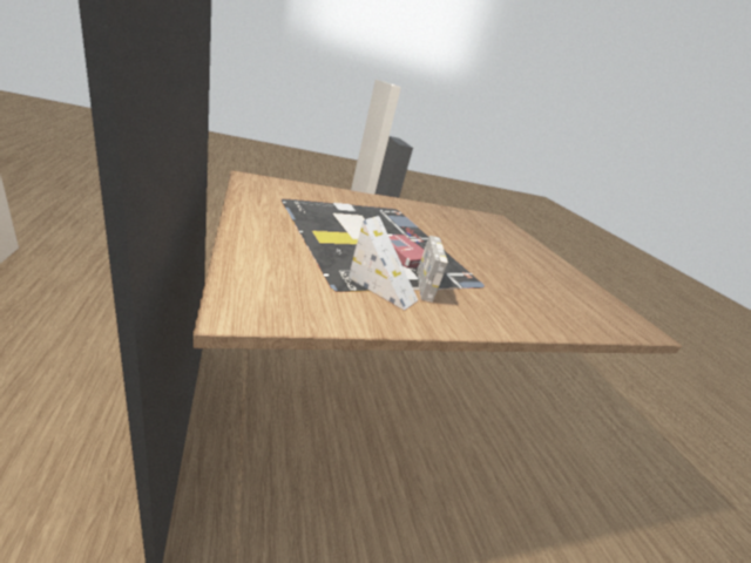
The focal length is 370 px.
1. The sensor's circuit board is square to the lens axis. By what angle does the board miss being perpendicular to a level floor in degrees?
29 degrees.
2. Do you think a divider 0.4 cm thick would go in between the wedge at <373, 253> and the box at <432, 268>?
Yes.
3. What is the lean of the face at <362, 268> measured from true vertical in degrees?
0 degrees.
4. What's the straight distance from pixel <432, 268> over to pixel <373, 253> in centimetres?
11.9 cm.
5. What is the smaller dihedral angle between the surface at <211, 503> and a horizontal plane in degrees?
0 degrees.
